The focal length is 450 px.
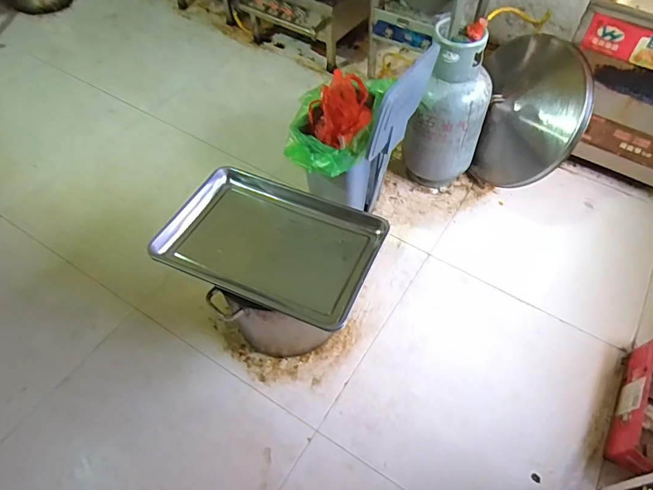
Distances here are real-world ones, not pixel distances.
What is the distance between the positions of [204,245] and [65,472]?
78.4cm

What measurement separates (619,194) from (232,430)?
186.8 centimetres

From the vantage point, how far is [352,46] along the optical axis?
2.666 meters

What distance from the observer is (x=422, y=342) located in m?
1.556

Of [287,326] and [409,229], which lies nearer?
[287,326]

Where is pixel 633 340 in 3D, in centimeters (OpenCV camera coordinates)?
(111.1, 34.5, 153.6)

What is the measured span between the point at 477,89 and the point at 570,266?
2.657 feet

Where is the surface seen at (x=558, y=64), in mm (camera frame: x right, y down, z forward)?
(909, -709, 1686)

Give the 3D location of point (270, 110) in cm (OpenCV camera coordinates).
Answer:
(-27.2, -66.5, 223.8)

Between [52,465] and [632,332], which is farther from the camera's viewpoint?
[632,332]

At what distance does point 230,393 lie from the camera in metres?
1.481

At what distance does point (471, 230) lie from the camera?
6.028 feet

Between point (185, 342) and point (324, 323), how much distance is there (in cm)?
66.8

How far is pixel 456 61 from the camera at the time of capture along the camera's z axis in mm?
1513

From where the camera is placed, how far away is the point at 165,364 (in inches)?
62.15

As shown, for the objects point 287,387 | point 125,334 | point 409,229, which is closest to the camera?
point 287,387

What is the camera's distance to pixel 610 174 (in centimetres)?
193.2

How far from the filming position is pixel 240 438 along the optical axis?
4.597 ft

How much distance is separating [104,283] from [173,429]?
61.3 cm

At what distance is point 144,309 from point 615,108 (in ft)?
6.622

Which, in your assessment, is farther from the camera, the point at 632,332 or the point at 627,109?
the point at 627,109

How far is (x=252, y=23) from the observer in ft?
8.466

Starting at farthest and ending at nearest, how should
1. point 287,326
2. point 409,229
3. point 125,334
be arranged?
1. point 409,229
2. point 125,334
3. point 287,326
